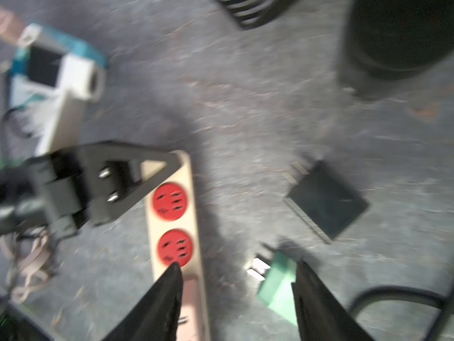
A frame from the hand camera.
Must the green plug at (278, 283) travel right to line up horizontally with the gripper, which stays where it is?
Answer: No
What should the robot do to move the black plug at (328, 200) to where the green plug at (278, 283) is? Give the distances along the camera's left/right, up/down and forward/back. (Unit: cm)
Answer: Left by 3.8 cm, down by 7.2 cm and forward by 1.3 cm
